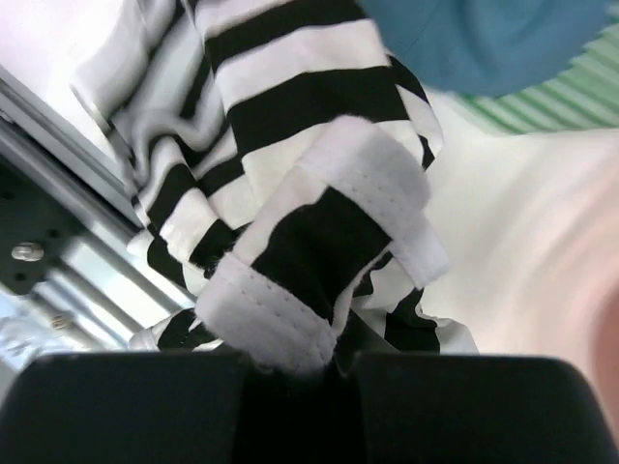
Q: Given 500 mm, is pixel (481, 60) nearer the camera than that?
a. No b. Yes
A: b
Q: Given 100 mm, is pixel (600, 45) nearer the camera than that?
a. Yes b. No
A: b
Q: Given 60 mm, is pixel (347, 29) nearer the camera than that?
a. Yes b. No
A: b
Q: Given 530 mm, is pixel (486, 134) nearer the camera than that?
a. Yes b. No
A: a
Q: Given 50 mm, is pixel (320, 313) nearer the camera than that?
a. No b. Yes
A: a
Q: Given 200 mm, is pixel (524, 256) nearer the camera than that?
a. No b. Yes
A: a
